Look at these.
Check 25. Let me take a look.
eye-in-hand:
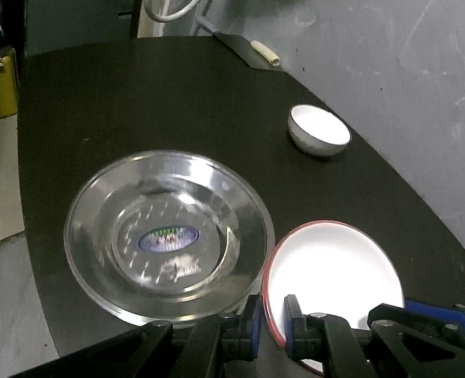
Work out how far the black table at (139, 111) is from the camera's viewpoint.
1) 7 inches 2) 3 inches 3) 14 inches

3

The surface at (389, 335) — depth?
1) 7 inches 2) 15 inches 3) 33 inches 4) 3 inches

4

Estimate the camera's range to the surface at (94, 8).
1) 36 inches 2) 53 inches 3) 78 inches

1

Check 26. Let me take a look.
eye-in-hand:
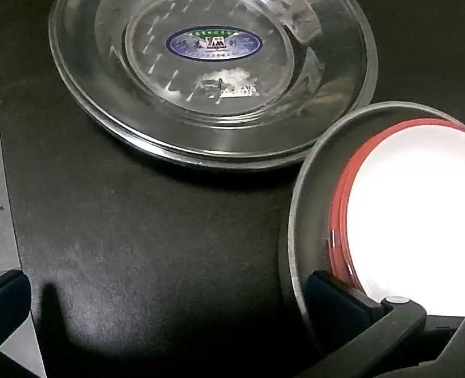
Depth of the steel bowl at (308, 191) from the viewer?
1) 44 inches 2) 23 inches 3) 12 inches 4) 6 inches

4

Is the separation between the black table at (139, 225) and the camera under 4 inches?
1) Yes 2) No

2

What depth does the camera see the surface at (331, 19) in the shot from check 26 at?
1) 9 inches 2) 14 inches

1

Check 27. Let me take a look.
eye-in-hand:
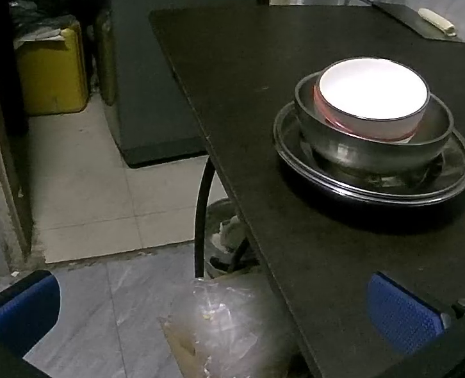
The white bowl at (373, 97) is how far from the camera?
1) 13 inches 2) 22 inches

1

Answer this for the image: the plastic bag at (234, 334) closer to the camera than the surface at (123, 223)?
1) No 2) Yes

2

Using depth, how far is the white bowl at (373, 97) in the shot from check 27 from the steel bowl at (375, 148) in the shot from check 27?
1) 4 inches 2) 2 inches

2

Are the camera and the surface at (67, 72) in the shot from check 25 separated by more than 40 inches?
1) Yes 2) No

2

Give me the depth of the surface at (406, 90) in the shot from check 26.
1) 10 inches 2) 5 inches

1

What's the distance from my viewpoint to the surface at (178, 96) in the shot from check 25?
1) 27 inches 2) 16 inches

2

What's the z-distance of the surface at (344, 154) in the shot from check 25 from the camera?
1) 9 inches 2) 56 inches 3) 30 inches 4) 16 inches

4

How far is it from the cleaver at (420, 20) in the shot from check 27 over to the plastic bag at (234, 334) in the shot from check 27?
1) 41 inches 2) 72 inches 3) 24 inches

3

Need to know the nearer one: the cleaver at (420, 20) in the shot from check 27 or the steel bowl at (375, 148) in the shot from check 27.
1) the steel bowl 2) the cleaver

1

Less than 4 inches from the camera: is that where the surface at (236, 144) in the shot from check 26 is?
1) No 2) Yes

1

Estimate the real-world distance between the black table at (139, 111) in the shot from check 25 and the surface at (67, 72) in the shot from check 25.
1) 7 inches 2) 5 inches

1

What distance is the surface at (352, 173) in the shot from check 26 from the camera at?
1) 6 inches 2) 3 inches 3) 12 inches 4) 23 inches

1

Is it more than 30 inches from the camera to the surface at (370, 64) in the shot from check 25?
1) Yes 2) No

2

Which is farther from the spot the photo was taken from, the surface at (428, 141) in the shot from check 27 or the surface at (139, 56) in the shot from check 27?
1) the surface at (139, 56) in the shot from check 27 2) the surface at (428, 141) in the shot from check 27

1

